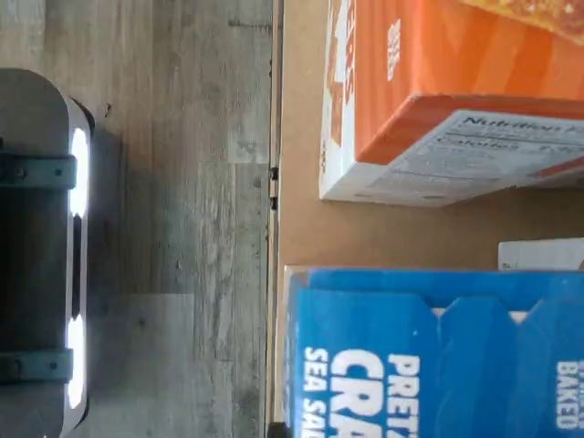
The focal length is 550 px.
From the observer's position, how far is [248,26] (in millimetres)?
1060

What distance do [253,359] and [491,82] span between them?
37.80 inches

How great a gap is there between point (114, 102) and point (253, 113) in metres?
0.26

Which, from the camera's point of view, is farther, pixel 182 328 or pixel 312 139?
pixel 182 328

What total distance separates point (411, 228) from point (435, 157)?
0.15 metres

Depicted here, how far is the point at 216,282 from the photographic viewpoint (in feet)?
3.38

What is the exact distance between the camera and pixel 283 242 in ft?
1.06

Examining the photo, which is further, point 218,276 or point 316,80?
point 218,276

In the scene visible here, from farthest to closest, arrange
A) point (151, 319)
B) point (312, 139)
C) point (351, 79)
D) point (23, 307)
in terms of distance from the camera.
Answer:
point (151, 319) → point (23, 307) → point (312, 139) → point (351, 79)

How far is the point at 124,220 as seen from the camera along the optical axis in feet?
3.37

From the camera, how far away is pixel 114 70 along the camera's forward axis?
1040mm

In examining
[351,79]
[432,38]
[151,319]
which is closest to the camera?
[432,38]

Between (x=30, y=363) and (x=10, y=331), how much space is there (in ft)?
0.17

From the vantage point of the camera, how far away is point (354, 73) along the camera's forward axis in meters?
0.20

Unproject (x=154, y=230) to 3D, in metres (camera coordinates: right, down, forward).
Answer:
(-0.271, 0.003, 1.029)

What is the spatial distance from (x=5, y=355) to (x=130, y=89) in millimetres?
565

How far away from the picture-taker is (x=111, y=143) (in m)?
1.03

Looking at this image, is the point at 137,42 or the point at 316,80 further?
the point at 137,42

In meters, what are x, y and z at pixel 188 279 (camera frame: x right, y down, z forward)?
(-0.208, 0.095, 1.028)

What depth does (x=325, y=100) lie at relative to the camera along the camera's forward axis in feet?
0.99

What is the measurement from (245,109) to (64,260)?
19.22 inches

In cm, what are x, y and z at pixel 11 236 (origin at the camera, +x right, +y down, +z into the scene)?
(-35.6, 1.0, 68.4)

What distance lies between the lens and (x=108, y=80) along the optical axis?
40.87 inches
